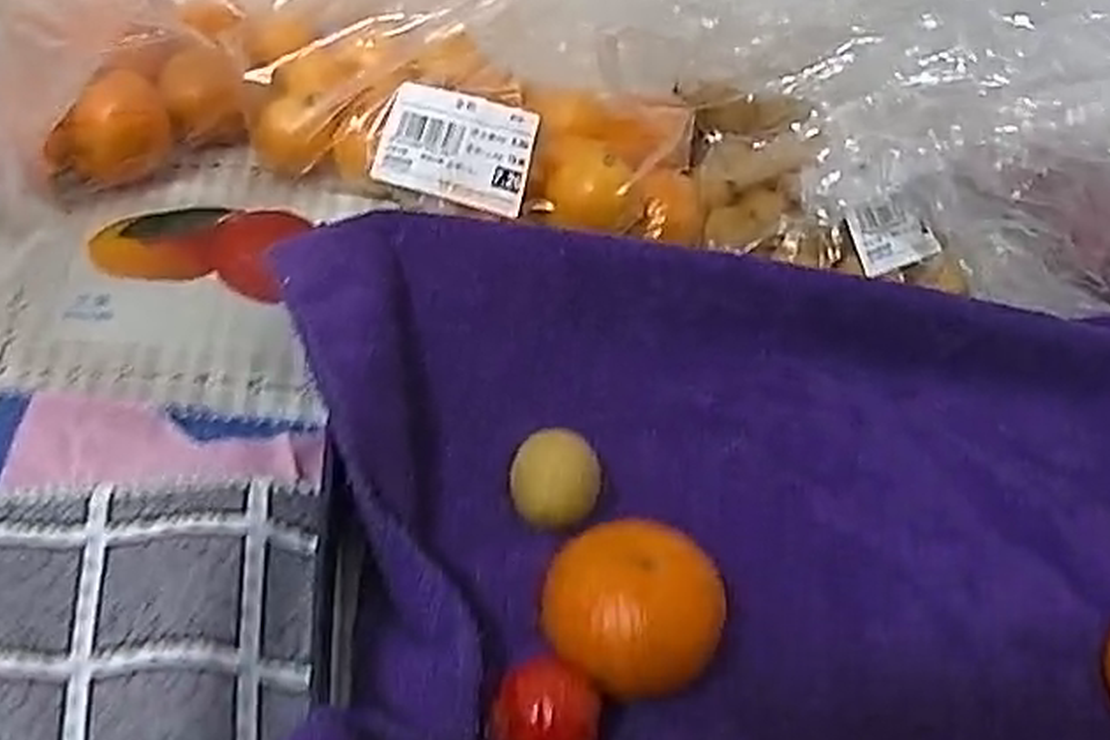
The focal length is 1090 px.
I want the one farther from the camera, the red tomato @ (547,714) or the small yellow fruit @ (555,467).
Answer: small yellow fruit
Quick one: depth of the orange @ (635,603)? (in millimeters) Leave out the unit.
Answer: 237
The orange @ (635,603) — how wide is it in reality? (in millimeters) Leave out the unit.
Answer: 43
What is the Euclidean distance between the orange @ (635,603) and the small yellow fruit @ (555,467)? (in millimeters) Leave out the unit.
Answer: 49
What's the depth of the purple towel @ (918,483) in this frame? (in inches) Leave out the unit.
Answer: 13.0
